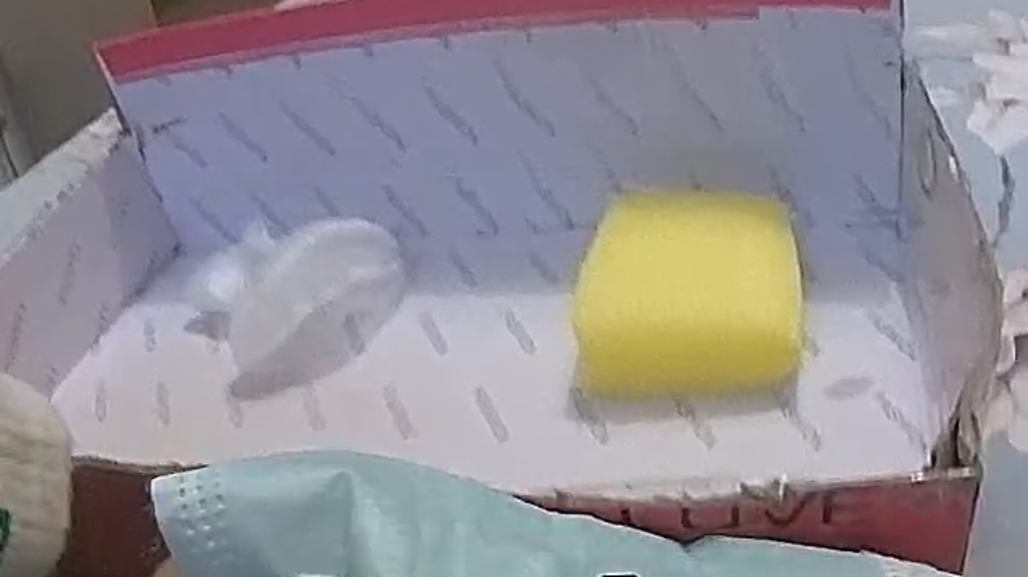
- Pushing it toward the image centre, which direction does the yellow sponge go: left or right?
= left
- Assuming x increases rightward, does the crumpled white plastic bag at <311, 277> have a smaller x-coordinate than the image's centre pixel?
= yes
